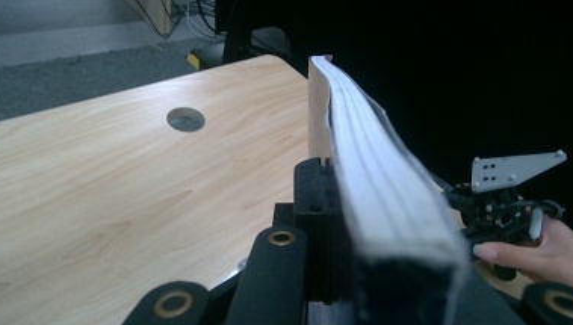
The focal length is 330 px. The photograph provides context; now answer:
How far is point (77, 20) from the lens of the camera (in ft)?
5.050

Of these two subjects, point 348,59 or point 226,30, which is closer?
point 348,59

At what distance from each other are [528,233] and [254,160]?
0.324 metres

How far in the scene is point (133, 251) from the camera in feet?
1.038

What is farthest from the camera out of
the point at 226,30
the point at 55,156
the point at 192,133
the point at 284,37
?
the point at 284,37

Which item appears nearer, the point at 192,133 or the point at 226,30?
the point at 192,133

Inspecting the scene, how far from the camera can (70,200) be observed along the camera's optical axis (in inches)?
13.13

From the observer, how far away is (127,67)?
142.9cm

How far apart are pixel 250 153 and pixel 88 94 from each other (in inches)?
43.42

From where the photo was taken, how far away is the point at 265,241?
74 millimetres

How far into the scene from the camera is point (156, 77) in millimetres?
1436

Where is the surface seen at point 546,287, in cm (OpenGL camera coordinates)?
(4.9, -2.4, -5.9)

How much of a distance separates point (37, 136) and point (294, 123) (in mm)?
320

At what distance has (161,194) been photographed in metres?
0.365

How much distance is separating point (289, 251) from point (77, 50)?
5.467 feet

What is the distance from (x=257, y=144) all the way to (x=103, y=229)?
213 millimetres

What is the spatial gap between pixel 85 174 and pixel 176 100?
0.536ft

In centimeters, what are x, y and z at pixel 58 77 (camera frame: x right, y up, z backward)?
(-86.1, 32.0, -127.3)

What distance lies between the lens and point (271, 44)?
170.9 cm

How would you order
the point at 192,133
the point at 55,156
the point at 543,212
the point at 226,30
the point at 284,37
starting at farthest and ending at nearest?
the point at 284,37 → the point at 226,30 → the point at 192,133 → the point at 55,156 → the point at 543,212

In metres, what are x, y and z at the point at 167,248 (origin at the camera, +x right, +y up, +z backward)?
(-0.117, -0.085, -0.327)

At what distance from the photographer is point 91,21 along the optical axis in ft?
5.126
